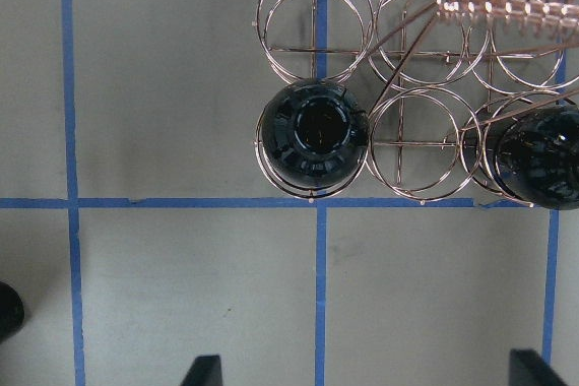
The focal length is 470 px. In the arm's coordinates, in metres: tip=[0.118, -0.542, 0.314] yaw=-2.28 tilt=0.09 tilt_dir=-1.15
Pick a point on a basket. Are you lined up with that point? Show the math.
Basket: at (416, 153)
Going straight down, the gripper lands at: (329, 236)
Offset right in the picture ≈ 0.089 m
Offset up in the picture ≈ 0.082 m
Picture right, in the arm's axes = (cos(yaw), sin(yaw)) = (cos(-2.28), sin(-2.28)) = (-0.651, -0.759)
Picture up, in the arm's axes = (-sin(yaw), cos(yaw)) = (0.759, -0.651)
Move = offset right · picture right + offset up · picture up = 0.089 · (-0.651, -0.759) + 0.082 · (0.759, -0.651) = (0.004, -0.121) m
New position = tip + move = (0.118, -0.542) + (0.004, -0.121) = (0.122, -0.663) m
Length of the move = √(0.004² + (-0.121)²) = 0.121 m
Lined up (within 0.02 m)? 0.121 ≥ 0.02, so no
